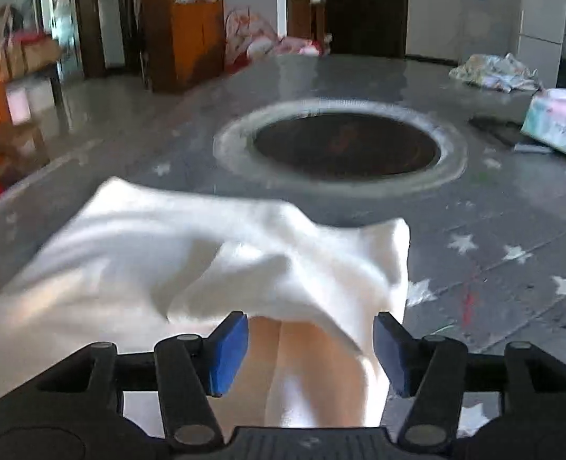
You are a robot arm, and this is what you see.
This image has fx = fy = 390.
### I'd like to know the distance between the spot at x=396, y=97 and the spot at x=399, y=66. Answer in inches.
~11.7 inches.

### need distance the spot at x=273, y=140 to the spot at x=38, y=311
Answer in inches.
~13.3 inches.

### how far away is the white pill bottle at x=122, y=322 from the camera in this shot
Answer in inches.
No white pill bottle in view.

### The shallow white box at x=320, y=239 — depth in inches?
No shallow white box visible.

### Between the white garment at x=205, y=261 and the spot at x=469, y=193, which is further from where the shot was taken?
The spot at x=469, y=193.

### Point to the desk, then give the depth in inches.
x=547, y=261, 10.2 inches

